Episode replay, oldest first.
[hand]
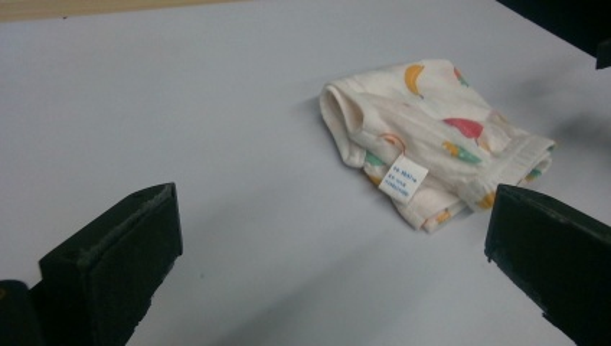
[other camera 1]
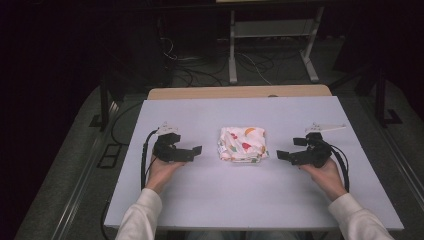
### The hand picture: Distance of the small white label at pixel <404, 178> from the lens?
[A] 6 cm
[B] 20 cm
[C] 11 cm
[B]

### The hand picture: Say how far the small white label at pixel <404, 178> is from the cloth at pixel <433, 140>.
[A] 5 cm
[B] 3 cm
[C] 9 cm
[B]

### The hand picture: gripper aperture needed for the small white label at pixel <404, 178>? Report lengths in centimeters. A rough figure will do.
2 cm

